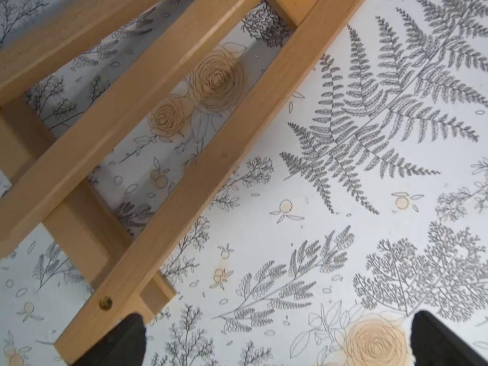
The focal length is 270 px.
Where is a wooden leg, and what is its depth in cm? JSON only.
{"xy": [130, 274], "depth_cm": 15.7}
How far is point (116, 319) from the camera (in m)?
0.157
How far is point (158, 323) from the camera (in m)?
0.195
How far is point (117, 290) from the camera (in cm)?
15.7
